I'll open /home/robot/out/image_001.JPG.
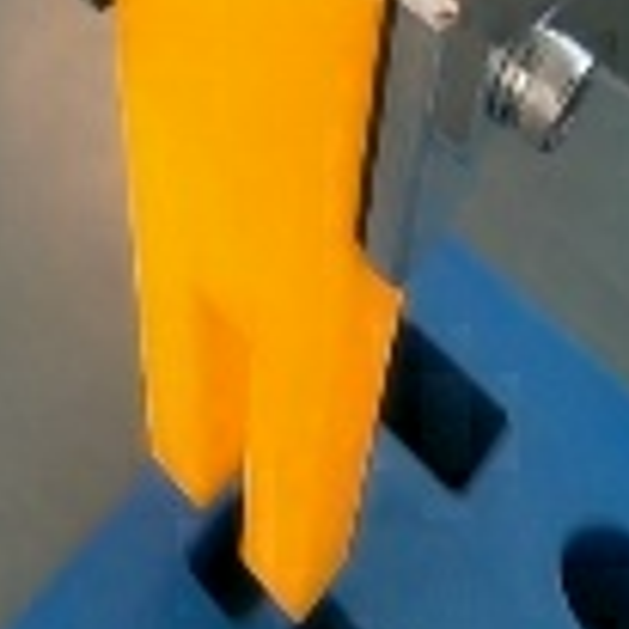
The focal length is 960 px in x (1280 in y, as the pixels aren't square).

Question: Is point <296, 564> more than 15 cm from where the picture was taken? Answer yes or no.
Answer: yes

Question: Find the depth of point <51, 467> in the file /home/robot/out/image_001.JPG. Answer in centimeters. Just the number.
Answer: 32.7

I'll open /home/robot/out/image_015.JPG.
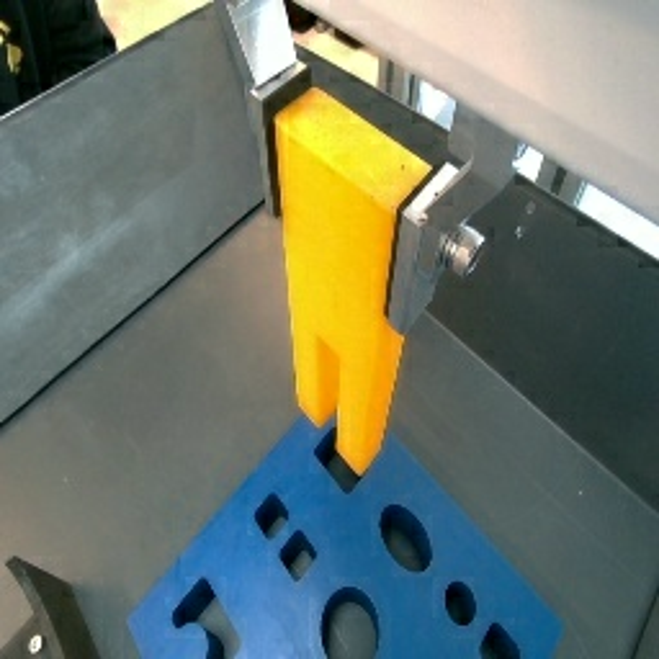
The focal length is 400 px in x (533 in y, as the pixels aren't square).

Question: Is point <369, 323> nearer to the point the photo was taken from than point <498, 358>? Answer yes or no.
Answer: yes

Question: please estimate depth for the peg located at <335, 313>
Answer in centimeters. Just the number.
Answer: 15.8

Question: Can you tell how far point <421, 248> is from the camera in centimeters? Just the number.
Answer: 10.8

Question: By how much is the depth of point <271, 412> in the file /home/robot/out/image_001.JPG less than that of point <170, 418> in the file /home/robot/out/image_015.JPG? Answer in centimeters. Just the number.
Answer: 25.0

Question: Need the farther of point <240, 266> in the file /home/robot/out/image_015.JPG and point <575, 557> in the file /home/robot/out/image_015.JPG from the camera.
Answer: point <240, 266> in the file /home/robot/out/image_015.JPG

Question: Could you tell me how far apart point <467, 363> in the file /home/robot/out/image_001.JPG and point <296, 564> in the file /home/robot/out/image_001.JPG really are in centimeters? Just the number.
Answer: 10.7

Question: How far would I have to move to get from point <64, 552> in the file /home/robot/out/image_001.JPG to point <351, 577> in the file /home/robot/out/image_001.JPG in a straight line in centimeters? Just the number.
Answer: 10.5

